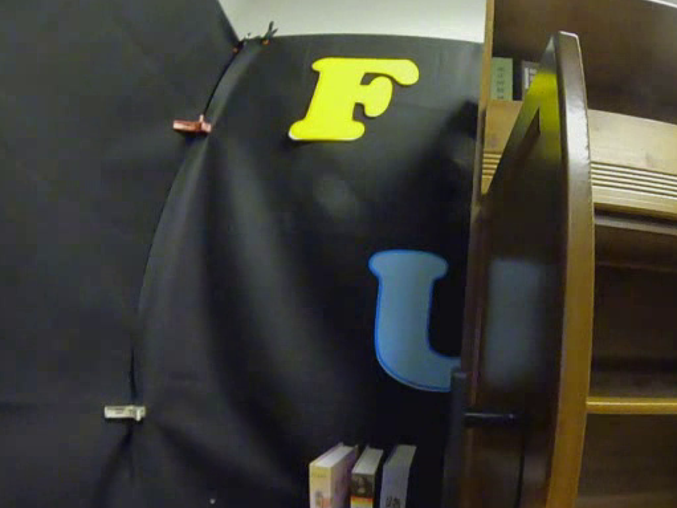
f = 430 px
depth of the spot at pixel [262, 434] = 32.8 inches
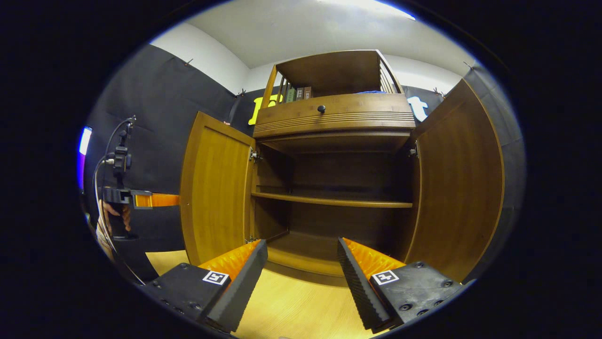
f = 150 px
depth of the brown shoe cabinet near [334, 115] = 17.1 inches
